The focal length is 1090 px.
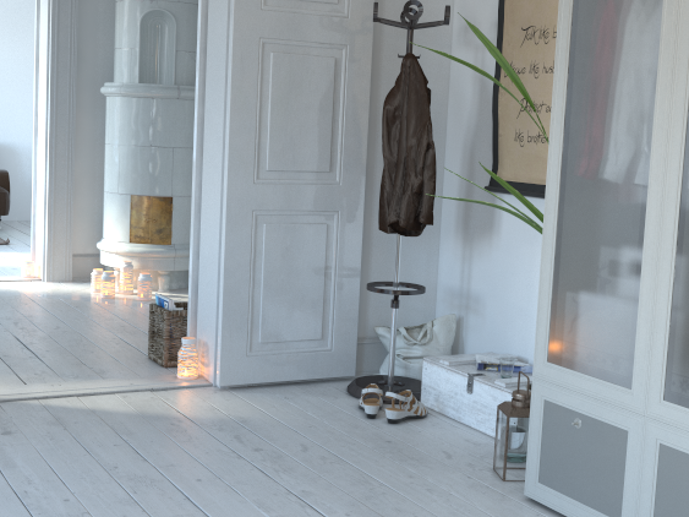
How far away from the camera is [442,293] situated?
514 centimetres

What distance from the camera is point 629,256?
5372mm

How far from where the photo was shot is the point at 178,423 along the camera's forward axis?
409 centimetres

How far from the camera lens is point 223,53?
4.52m

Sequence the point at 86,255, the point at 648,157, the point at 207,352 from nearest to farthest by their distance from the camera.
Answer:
the point at 207,352 < the point at 648,157 < the point at 86,255

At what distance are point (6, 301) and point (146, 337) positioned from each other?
1275mm

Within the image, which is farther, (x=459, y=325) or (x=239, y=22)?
(x=459, y=325)

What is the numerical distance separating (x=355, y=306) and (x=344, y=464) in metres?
1.27

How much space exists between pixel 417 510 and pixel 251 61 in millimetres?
2049

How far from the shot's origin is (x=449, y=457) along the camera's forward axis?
385 cm

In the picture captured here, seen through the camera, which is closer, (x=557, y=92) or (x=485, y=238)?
(x=557, y=92)

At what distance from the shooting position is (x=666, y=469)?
9.65ft

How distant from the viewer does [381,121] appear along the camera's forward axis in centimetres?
491

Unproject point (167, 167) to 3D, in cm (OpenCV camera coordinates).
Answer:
(-114, -59, 696)

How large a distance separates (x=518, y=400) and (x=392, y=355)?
1.07 m

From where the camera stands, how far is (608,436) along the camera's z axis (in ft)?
10.3

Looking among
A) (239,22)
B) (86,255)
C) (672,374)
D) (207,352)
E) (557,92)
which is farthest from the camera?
(86,255)

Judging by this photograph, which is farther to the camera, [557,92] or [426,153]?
[426,153]

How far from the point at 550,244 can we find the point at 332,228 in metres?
1.59

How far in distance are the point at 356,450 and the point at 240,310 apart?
981 mm

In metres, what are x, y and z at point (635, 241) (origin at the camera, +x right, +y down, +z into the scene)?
(1.46, -0.08, 5.50)

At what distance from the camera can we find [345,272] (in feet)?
15.8

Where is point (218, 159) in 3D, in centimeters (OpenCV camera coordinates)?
(-54, -42, 459)
